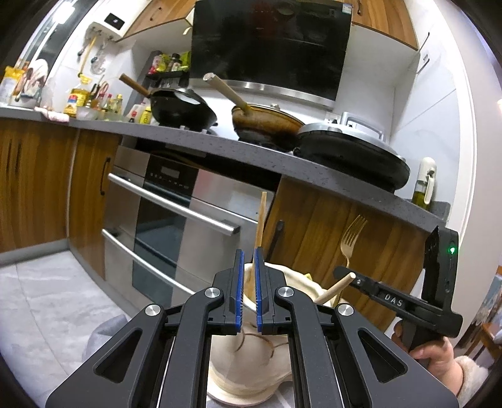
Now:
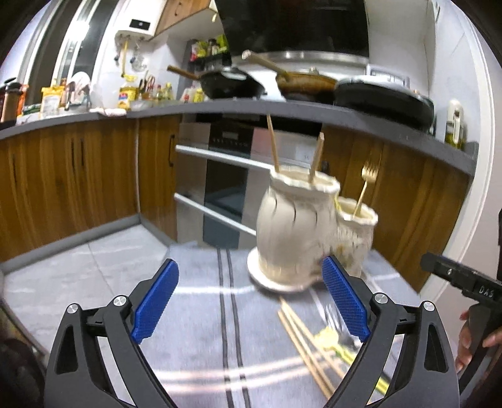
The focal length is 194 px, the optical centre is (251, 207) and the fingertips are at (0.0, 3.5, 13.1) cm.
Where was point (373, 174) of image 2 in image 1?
[351, 248]
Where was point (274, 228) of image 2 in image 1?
[236, 360]
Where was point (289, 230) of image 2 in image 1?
[249, 365]
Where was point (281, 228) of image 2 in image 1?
[243, 362]
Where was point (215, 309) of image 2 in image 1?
out of view
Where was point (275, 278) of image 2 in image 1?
[232, 391]
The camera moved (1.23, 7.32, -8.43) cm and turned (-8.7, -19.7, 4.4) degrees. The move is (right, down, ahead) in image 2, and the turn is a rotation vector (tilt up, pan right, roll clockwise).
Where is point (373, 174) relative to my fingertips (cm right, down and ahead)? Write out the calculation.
In image 1: (351, 248)
Lens distortion: too large to triangulate
Depth by eye ≈ 27.1 cm
Right of the camera ≈ 20.2 cm
Down from the camera ≈ -5.4 cm
Offset = (right, down, depth) − fingertips = (20.2, -5.4, 27.1) − (0.0, 3.5, 13.1) = (20.2, -8.9, 14.0) cm
Would the fingertips close on that exact spot? no
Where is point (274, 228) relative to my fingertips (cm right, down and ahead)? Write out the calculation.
In image 1: (236, 360)
Lens distortion: too large to triangulate
Depth by eye ≈ 20.4 cm
Right of the camera = (x − centre x) × depth ÷ focal length = (274 − 251) × 20.4 ÷ 194 = 2.4 cm
Down from the camera = (y − centre y) × depth ÷ focal length = (228 − 207) × 20.4 ÷ 194 = 2.2 cm
Offset = (right, down, depth) − fingertips = (2.4, 2.2, 20.4) − (0.0, 3.5, 13.1) = (2.4, -1.3, 7.3) cm
Would the fingertips close on that exact spot? no
